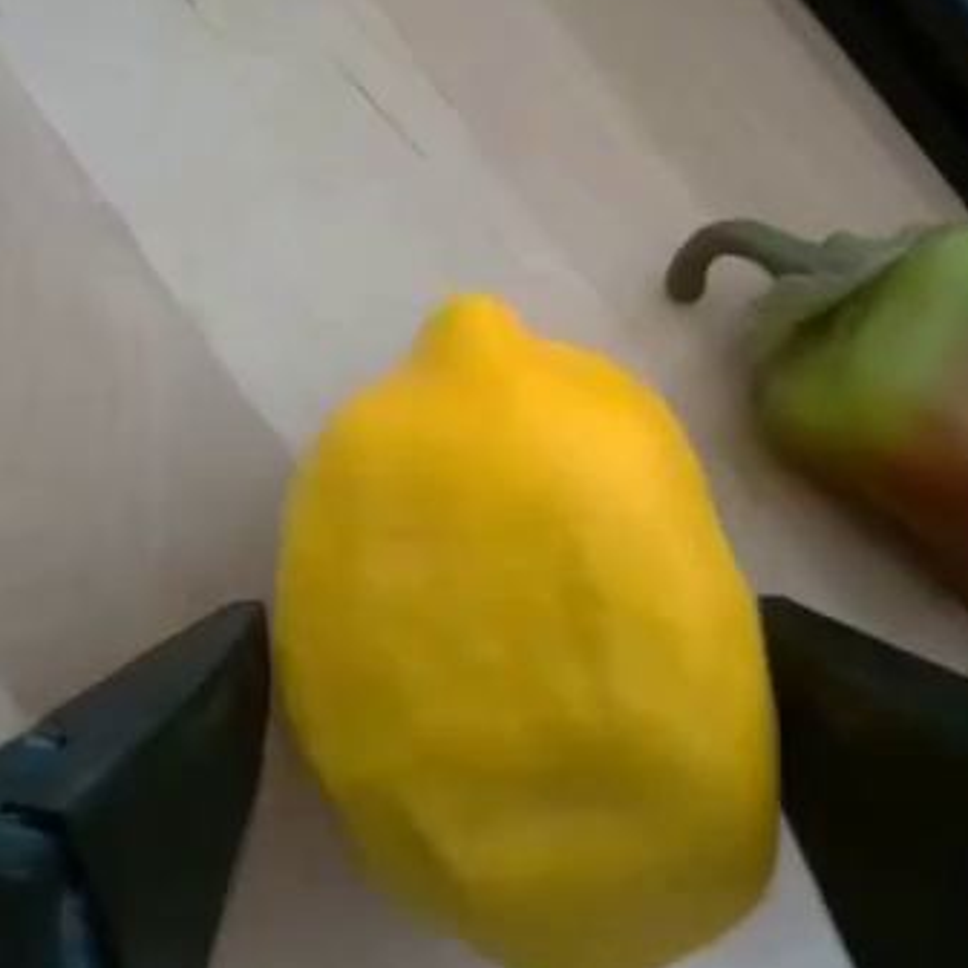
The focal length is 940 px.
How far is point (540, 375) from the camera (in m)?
0.091
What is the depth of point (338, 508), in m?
0.093
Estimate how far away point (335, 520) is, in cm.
9.3
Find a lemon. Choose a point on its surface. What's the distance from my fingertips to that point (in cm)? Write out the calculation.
Where the fingertips would meet: at (502, 649), depth ≈ 10.9 cm
Lemon: at (522, 638), depth ≈ 8.5 cm
Forward = object depth - fingertip depth = 8.5 - 10.9 = -2.4 cm
Right of the fingertips ≈ 0.0 cm
Down from the fingertips ≈ -0.5 cm
Distance = √(forward² + right² + down²) = √((-2.4)² + 0.0² + (-0.5)²) = 2.5 cm
